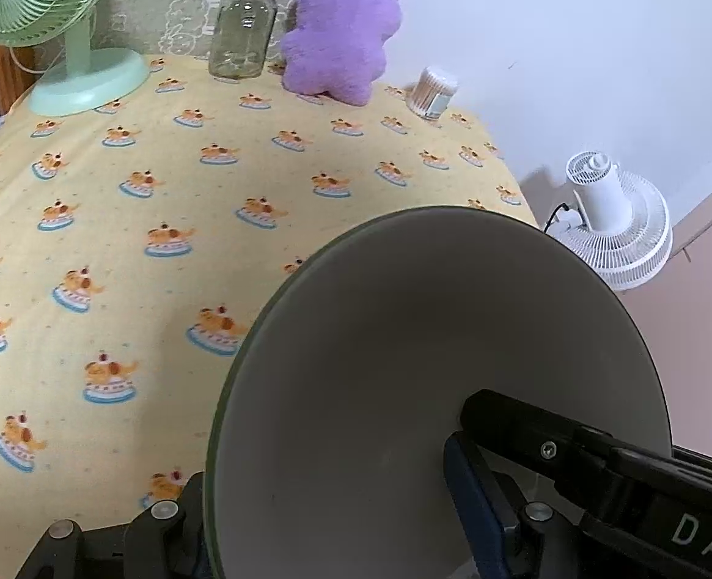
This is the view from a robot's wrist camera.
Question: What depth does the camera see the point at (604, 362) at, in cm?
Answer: 9.9 cm

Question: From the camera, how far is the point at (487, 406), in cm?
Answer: 11.2 cm

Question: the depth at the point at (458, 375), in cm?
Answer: 11.7 cm

